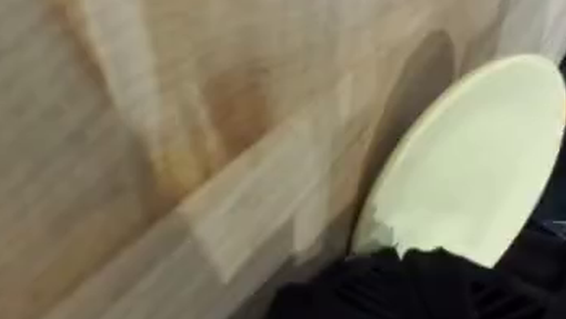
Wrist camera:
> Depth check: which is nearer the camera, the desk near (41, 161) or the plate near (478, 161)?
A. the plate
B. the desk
B.
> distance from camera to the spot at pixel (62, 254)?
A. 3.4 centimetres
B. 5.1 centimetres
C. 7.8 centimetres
C.
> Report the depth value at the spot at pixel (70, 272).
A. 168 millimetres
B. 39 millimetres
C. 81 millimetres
C.
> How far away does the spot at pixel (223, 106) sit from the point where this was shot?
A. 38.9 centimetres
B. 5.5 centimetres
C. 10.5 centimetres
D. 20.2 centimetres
C.
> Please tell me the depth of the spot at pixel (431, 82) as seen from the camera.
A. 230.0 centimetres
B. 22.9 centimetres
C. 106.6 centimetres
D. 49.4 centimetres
B.
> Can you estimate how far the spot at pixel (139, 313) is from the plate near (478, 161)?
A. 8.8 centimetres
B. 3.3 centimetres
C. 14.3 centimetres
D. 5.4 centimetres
C.
